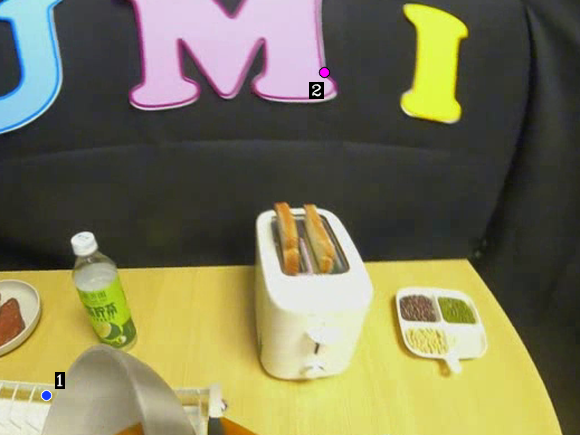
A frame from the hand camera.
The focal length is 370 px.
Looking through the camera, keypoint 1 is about 34 centimeters away.
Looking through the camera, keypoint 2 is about 59 centimeters away.
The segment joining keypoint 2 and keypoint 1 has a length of 71 centimeters.
